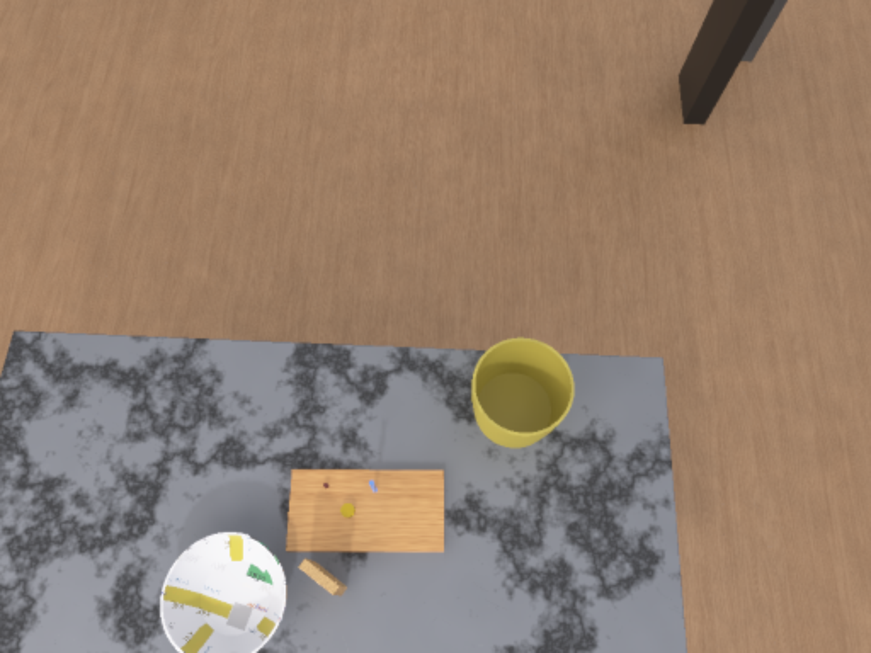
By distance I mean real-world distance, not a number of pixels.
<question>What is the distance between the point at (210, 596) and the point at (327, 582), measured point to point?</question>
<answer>18.8cm.</answer>
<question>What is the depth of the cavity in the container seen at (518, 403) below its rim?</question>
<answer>11.5cm.</answer>
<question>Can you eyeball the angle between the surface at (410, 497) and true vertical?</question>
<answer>90°.</answer>
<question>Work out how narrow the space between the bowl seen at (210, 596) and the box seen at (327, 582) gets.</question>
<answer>2.4cm.</answer>
